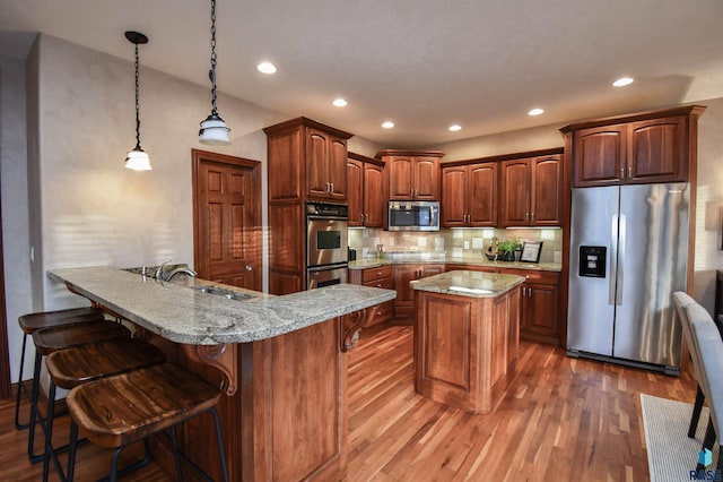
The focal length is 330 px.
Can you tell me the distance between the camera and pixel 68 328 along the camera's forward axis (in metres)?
1.96

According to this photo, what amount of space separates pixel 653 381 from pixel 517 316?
1334mm

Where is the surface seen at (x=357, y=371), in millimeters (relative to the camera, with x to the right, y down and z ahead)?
(-38, 1260, 3221)

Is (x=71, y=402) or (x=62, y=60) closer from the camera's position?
(x=71, y=402)

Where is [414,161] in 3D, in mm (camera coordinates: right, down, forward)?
(811, -1229, 5148)

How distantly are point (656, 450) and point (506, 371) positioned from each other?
996mm

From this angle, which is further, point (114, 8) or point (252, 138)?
point (252, 138)

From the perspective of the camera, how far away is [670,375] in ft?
10.4

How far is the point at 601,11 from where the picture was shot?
6.87 feet

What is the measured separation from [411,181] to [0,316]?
4685 mm

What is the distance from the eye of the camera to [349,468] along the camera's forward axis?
192 centimetres

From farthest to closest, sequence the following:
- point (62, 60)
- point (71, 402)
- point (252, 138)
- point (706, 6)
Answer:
1. point (252, 138)
2. point (62, 60)
3. point (706, 6)
4. point (71, 402)

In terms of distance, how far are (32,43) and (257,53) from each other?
168 centimetres

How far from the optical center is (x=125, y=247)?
2.79 meters

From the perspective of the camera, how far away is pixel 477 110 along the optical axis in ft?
12.9

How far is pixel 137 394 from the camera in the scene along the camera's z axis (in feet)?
4.09

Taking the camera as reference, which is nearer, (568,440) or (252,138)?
(568,440)

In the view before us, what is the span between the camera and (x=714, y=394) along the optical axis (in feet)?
5.19

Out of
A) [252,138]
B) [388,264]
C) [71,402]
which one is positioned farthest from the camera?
[388,264]

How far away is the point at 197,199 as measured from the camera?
3229 mm

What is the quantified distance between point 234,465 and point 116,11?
2.74 metres

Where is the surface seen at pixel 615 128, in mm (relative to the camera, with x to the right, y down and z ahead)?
(2613, -1158, 3436)

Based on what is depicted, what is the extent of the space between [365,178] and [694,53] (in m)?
3.45
